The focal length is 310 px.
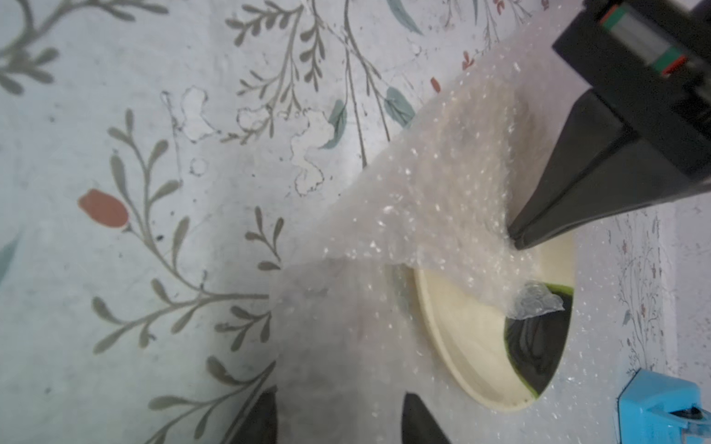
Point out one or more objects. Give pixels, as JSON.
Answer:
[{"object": "wrap", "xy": [426, 196]}]

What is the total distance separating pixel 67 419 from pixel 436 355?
0.133m

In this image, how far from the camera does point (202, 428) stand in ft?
0.272

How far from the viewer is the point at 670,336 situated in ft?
1.468

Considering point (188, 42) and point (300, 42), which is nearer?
point (188, 42)

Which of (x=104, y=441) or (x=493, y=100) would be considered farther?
(x=493, y=100)

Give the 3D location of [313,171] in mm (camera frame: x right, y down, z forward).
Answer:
(-16, -17, 114)

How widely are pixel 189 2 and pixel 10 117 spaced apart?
0.055m

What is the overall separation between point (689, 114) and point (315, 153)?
0.130 metres

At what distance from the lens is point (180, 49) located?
9.0cm

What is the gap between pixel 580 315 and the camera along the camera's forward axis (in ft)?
0.851

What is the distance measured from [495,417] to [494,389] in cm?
4.1

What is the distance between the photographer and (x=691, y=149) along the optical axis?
0.112 m

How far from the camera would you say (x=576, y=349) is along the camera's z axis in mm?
250

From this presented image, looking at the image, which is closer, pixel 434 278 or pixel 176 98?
pixel 176 98

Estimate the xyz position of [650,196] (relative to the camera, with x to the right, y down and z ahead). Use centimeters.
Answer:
(11.0, -0.8, 12.2)

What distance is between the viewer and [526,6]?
24.1 cm

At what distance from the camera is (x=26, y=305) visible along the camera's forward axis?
2.52 inches
